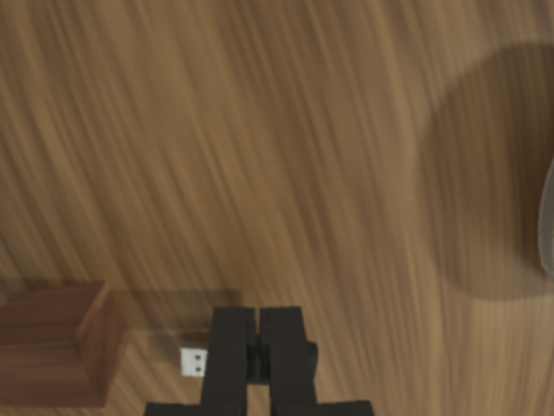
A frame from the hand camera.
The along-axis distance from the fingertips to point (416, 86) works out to 13 mm.
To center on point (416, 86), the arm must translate right.
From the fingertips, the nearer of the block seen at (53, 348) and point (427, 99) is the block seen at (53, 348).
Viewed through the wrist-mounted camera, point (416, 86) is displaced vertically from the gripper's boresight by 69 mm up.
